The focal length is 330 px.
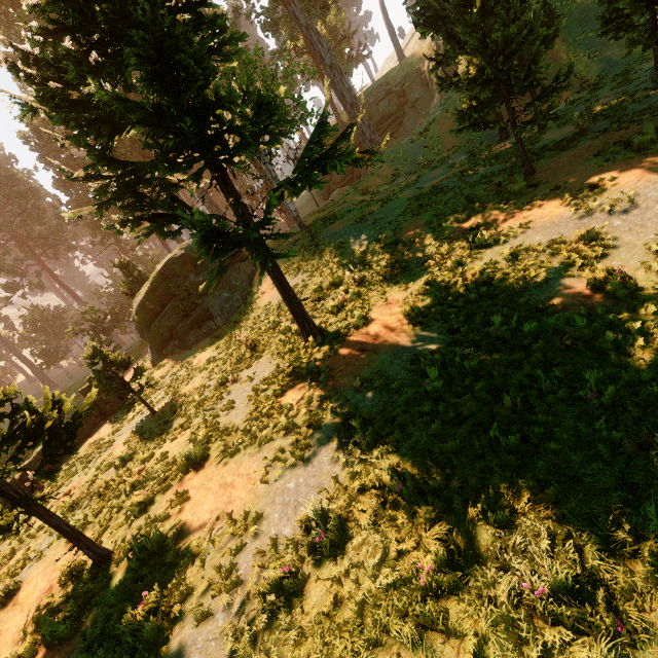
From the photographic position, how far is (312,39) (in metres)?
26.5

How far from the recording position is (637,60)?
1778 cm

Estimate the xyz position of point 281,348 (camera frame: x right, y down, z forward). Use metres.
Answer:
(-1.72, 0.68, 11.84)

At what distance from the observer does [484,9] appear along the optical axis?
9500 mm

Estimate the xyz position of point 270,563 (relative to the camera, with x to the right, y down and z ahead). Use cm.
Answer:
(-81, 326, 456)

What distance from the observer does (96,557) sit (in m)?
6.36

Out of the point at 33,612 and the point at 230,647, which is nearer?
the point at 230,647

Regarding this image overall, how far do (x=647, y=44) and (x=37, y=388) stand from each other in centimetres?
6324

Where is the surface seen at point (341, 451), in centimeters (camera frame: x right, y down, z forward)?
(25, 236, 631)

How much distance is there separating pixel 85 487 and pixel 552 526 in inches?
506

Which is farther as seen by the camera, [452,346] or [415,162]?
[415,162]

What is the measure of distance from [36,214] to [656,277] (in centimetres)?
5604

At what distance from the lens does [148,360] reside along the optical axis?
76.7 ft

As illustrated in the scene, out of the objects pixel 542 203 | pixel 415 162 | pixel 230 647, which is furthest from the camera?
pixel 415 162

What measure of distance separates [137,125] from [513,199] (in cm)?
1126

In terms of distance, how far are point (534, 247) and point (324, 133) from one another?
6478mm

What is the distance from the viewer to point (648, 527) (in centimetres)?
340

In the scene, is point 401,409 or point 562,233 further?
point 562,233

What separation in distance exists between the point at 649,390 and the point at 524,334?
7.93 ft

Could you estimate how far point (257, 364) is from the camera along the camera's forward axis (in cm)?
1172

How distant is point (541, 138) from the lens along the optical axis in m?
14.8

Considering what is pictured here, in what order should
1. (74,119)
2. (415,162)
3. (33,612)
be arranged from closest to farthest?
(33,612) → (74,119) → (415,162)

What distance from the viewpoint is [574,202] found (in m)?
9.23
